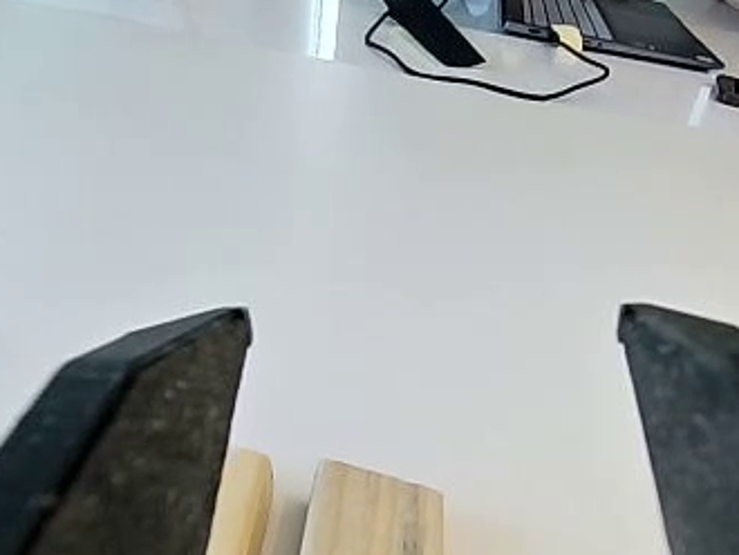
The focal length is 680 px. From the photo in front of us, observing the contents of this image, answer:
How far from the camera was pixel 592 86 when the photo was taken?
0.562 meters

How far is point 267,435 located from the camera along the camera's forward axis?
21.8 centimetres

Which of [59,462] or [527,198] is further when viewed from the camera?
[527,198]

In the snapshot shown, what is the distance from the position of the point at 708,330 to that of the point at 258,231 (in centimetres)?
25.4

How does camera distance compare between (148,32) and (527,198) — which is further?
(148,32)

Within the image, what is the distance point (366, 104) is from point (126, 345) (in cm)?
39.7

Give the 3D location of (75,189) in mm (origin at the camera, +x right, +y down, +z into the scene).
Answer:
(-129, -39, 325)

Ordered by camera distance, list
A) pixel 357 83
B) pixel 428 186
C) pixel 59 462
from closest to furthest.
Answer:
pixel 59 462
pixel 428 186
pixel 357 83

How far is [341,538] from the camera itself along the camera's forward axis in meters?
0.162

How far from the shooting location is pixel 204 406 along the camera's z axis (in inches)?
3.54

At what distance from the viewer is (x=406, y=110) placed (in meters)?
0.457

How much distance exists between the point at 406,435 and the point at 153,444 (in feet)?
0.505

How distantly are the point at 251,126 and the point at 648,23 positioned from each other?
596 mm

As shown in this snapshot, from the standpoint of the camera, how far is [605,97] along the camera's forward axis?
1.787 feet

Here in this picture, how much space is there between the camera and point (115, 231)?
302mm

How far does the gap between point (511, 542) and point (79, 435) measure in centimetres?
15.5

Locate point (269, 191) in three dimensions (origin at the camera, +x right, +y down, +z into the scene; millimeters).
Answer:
(-48, -42, 344)

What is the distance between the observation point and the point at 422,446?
219 millimetres

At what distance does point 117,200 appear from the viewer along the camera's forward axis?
0.322 metres

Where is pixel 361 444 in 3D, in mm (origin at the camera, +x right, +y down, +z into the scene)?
(-2, 53, 217)

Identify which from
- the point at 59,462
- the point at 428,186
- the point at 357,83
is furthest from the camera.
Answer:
the point at 357,83

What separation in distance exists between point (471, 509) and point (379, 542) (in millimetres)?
48

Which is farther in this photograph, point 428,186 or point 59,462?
point 428,186
